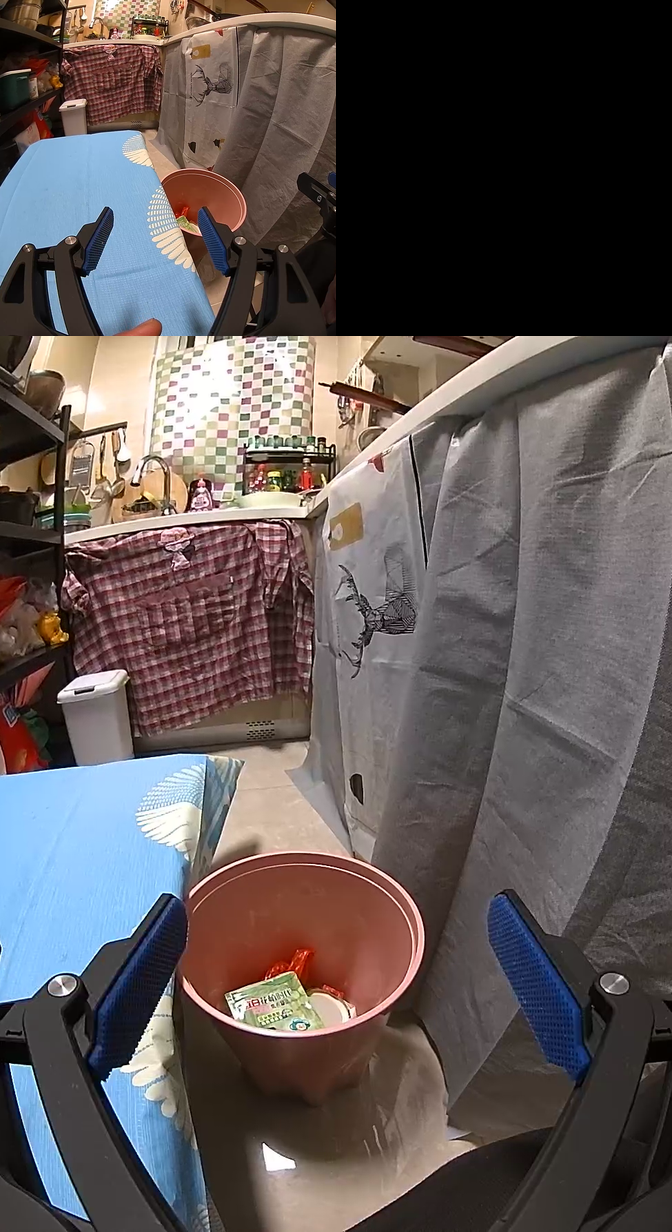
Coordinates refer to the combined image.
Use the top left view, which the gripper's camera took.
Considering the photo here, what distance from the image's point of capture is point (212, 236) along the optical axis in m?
0.089

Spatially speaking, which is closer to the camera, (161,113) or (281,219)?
(281,219)

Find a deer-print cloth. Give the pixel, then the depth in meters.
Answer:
(210, 104), 0.584 meters

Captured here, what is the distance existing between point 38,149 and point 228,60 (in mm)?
751

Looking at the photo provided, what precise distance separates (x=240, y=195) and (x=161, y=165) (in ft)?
2.102

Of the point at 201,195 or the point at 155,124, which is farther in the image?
the point at 155,124

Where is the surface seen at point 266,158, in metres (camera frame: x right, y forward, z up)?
(0.289, 0.402, 0.029)

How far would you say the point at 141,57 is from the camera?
1.025 meters

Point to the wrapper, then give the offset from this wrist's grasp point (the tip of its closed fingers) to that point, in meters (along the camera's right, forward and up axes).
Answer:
[183, 210], offset (0.065, 0.412, -0.115)

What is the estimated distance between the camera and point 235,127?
0.444 meters

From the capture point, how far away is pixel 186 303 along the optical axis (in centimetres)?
16.3

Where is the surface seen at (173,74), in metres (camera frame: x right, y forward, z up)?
(0.047, 0.905, 0.604)

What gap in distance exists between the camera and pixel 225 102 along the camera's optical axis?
52.4cm

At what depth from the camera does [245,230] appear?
46.8cm

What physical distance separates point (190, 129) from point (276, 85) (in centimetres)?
46.8

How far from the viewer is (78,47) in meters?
0.803

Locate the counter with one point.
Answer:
(65,186)

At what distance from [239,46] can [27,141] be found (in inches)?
37.64

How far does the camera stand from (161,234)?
10.23 inches

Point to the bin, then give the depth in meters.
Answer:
(208, 196), 0.526 meters

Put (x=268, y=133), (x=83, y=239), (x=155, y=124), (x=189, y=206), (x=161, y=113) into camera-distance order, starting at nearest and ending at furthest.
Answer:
(x=83, y=239)
(x=268, y=133)
(x=189, y=206)
(x=161, y=113)
(x=155, y=124)
